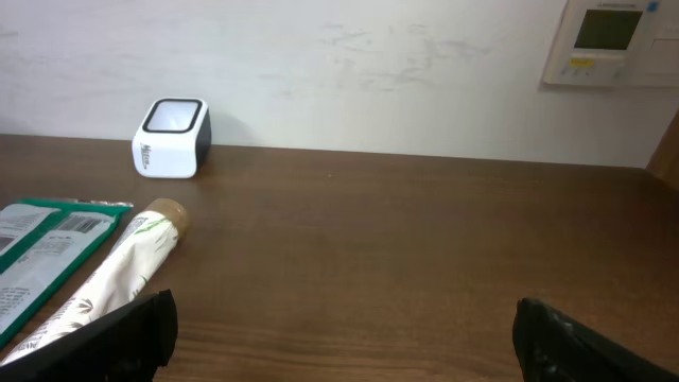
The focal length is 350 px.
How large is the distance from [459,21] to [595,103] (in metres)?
0.275

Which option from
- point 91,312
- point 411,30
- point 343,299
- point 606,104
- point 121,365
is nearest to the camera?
point 121,365

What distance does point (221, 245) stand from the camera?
383mm

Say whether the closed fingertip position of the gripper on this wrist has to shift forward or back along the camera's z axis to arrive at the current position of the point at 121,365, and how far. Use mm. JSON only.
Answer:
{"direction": "back", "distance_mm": 17}

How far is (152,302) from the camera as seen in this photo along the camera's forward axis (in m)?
0.088

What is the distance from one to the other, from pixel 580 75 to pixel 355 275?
0.490 meters

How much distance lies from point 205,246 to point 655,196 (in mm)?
664

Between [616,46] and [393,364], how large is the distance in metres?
0.577

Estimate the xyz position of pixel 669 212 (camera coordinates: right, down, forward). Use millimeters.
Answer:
(482, 33, 493)

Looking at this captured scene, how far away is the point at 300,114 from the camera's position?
0.599m

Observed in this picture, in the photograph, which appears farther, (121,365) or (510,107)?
(510,107)

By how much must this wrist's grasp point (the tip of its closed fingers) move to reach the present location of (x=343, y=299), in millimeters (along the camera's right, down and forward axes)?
(7, 68, 228)

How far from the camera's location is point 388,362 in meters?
0.269

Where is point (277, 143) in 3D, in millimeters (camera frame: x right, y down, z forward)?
(-108, -84, 629)

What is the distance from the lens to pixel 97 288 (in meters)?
0.266

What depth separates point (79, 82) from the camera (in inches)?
23.03

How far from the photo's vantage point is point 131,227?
32.7 cm

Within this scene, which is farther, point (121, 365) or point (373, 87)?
point (373, 87)

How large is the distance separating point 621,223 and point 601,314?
8.25 inches

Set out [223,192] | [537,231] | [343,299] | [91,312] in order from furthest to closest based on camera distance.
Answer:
[223,192], [537,231], [343,299], [91,312]

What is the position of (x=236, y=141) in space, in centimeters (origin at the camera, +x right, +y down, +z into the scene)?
(-18.3, -8.8, 62.9)

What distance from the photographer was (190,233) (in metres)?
0.400

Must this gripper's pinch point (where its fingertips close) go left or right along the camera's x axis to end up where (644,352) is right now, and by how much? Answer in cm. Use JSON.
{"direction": "right", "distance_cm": 25.8}

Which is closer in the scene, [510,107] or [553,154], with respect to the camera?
[510,107]

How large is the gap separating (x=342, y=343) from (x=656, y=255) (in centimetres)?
39.7

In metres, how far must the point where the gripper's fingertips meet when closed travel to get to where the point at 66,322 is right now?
0.247

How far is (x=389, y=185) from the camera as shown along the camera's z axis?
20.67 inches
